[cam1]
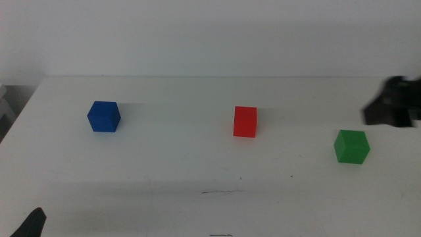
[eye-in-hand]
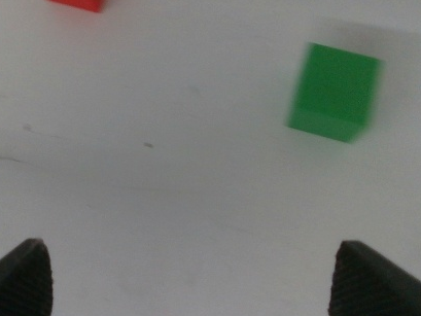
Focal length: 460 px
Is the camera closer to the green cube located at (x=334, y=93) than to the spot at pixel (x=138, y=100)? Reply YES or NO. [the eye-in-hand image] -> YES
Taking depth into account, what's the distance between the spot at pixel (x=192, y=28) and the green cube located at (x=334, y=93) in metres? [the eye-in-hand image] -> about 0.135 m
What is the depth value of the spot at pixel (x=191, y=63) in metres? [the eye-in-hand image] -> about 0.381 m
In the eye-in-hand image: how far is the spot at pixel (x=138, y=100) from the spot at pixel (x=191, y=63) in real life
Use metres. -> about 0.053 m
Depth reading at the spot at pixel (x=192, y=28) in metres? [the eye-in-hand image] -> about 0.388 m
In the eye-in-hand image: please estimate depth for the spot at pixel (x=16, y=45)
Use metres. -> about 0.381 m
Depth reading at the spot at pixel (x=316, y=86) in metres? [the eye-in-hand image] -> about 0.322 m
